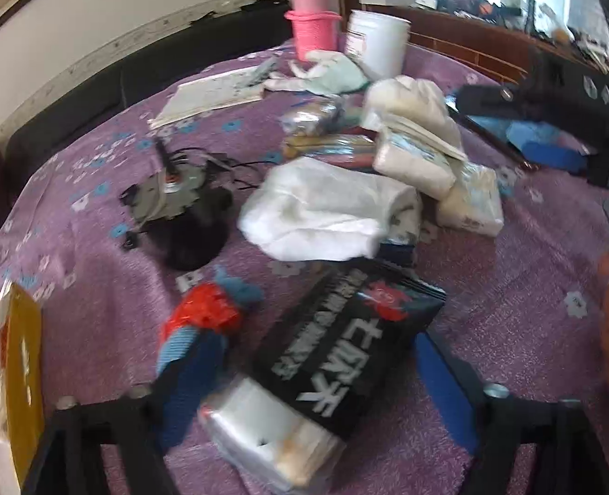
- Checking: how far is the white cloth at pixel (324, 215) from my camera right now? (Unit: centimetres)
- roughly 14.7 centimeters
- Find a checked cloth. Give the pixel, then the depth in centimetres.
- not visible
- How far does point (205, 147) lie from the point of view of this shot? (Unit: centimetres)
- roughly 30.1 centimeters
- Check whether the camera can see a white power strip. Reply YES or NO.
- NO
